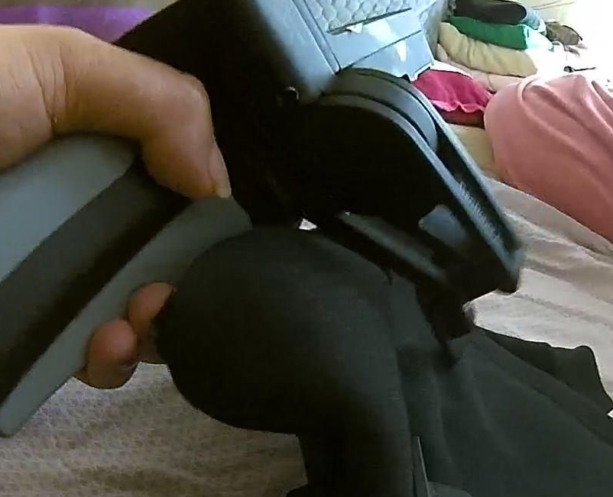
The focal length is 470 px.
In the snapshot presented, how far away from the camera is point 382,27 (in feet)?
0.474

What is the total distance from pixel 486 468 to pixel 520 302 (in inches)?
7.66

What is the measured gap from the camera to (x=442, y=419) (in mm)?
174

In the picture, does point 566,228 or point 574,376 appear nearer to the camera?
point 574,376

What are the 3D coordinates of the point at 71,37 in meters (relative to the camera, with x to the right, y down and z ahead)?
(-0.048, -0.044, 0.080)

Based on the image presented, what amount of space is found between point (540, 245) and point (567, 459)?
0.251 m

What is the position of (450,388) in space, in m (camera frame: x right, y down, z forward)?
(0.064, 0.062, 0.196)

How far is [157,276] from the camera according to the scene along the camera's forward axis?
103 millimetres

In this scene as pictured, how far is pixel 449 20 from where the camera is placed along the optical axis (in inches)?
68.16

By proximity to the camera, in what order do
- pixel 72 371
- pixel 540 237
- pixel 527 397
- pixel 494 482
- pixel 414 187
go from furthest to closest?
pixel 540 237
pixel 527 397
pixel 494 482
pixel 414 187
pixel 72 371

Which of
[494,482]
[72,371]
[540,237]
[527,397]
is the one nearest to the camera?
[72,371]

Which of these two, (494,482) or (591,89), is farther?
(591,89)

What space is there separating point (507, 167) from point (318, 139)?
1.730ft

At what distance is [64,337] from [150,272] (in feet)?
0.083

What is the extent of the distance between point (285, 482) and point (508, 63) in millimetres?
1843

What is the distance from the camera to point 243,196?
0.416ft

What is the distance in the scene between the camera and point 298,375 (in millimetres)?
83

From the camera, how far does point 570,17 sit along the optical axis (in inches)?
84.09

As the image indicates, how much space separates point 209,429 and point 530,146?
1.680 feet

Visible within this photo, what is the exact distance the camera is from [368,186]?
12.0 centimetres

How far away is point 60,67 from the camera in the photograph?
7.8 cm

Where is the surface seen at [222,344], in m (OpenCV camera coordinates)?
(-0.016, 0.017, 0.085)

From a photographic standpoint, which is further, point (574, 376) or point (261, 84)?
point (574, 376)
